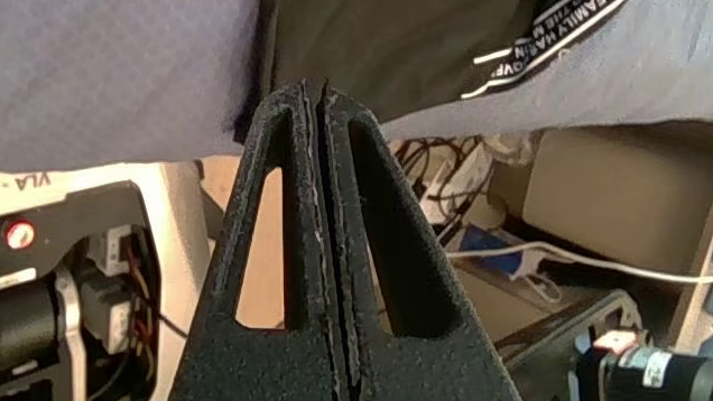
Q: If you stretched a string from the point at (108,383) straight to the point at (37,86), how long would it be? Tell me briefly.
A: Just about 642 mm.
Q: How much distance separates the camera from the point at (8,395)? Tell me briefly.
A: Approximately 717 mm.
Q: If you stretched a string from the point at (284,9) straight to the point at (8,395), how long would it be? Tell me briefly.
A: Just about 594 mm.
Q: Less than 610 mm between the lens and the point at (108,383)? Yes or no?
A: no
